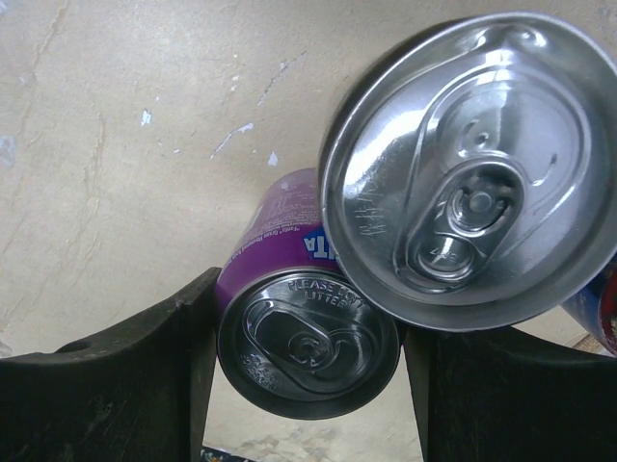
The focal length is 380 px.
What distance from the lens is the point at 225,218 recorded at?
222mm

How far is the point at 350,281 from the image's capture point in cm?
7.2

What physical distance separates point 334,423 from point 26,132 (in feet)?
0.895

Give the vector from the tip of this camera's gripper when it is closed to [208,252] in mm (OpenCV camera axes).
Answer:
(-64, -6, 81)

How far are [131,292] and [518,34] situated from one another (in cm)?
24.7

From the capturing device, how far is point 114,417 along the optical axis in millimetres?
64

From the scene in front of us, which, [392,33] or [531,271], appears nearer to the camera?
[531,271]

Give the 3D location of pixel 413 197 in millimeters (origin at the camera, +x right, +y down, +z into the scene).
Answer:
(17, -7, 66)

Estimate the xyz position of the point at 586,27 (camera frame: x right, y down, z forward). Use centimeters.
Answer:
(13.2, -10.2, 18.2)

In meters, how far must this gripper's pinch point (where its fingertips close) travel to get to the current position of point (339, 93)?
0.101

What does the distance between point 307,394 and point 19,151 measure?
21.1 cm

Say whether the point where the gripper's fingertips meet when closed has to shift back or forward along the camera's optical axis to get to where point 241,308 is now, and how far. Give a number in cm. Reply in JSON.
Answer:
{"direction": "back", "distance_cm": 3.9}

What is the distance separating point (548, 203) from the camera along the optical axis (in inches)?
2.57

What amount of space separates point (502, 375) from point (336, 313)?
2.01 inches

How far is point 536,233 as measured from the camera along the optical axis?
67mm

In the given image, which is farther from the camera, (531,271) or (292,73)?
(292,73)

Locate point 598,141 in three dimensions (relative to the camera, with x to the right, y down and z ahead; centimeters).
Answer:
(4.7, -1.5, 6.1)

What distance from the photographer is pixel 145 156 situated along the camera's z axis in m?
0.210

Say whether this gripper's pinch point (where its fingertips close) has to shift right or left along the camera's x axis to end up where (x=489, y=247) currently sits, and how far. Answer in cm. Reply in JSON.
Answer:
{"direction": "right", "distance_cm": 3.3}

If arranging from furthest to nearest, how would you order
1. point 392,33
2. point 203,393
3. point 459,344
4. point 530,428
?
1. point 392,33
2. point 203,393
3. point 459,344
4. point 530,428

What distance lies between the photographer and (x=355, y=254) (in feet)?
0.236

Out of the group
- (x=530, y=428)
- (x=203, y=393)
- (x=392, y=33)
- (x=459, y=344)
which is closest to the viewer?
(x=530, y=428)

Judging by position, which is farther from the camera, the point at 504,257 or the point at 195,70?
the point at 195,70

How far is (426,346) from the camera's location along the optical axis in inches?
4.17

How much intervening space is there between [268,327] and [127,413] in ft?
0.159

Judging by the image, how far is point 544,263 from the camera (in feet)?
0.229
